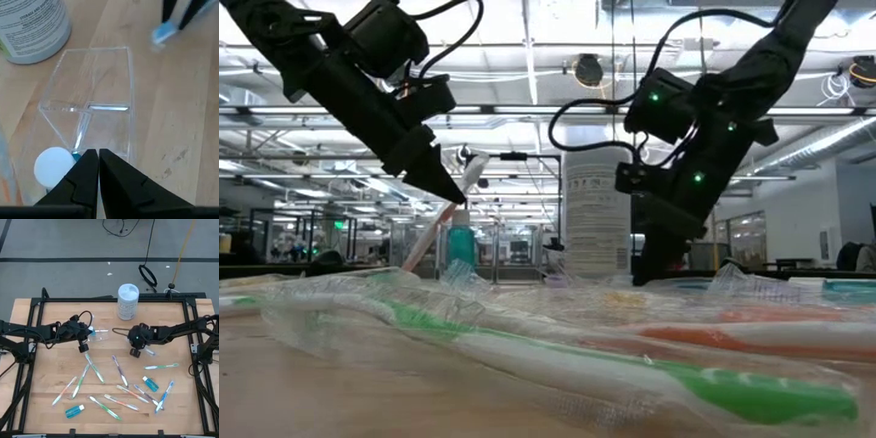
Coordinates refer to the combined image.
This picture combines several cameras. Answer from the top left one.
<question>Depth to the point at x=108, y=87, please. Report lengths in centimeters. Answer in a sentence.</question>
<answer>The range from the camera to the point at x=108, y=87 is 26 cm.</answer>
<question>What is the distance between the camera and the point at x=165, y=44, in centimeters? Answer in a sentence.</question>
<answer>The camera sees the point at x=165, y=44 at a depth of 28 cm.</answer>
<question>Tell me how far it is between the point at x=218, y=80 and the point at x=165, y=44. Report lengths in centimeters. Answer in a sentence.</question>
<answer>The distance from the point at x=218, y=80 to the point at x=165, y=44 is 7 cm.</answer>
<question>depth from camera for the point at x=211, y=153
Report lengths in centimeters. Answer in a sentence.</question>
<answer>Measured from the camera, the point at x=211, y=153 is 21 cm away.</answer>
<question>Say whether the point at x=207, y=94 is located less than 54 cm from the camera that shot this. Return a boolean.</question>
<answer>true</answer>
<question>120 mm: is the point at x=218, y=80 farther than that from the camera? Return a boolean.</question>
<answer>true</answer>
